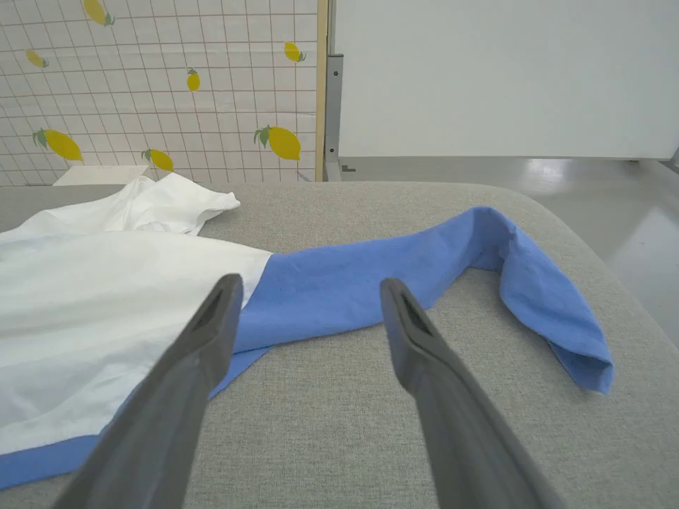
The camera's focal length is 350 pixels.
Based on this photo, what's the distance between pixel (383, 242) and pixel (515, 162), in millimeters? Best guess: 1223 mm.
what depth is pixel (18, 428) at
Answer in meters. Estimated at 0.183 m.
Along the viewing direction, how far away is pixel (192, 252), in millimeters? That's 263 mm.
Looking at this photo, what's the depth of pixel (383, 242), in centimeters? Around 29.8 cm.
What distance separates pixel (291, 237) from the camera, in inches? Maybe 13.4 in.
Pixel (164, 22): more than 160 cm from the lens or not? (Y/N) N
